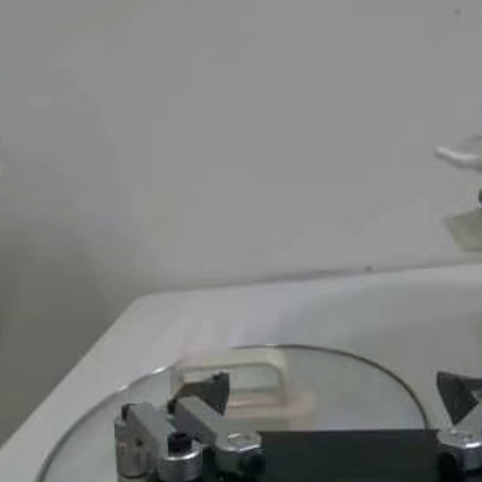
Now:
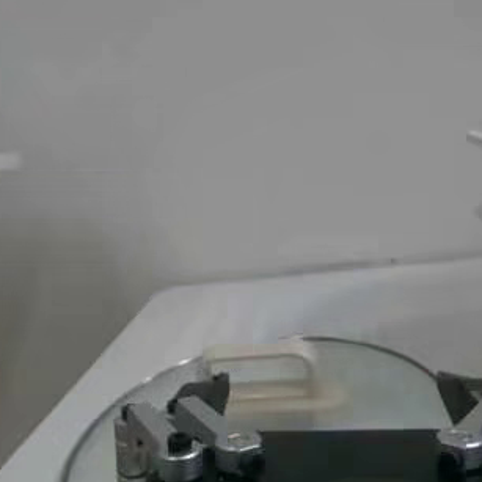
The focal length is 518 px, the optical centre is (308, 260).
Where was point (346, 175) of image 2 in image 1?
[323, 184]
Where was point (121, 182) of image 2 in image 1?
[100, 190]
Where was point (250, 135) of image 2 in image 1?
[229, 144]
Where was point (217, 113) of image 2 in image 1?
[196, 123]
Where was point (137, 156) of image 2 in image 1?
[116, 164]
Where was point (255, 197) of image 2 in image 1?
[233, 205]
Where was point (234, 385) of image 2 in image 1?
hidden
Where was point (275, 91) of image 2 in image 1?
[254, 102]
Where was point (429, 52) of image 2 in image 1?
[404, 65]
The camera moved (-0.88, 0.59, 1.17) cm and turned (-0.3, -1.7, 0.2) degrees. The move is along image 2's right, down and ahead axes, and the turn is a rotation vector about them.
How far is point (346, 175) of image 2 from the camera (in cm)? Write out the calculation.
Same point in image 1: (323, 184)
Lens distortion: small
With the camera's turn undone = (323, 184) rotated by (0.3, 1.7, -0.2) degrees = (338, 181)
Disparity in x = 338 - 346 = -8 px, too small to triangulate
Depth ≈ 68.5 cm
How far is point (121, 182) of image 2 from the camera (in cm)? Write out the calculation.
Same point in image 1: (100, 190)
Lens distortion: small
With the camera's turn undone = (100, 190) rotated by (0.3, 1.7, -0.2) degrees = (117, 189)
Disparity in y = 189 - 182 = 7 px, too small to triangulate
Depth ≈ 70.1 cm
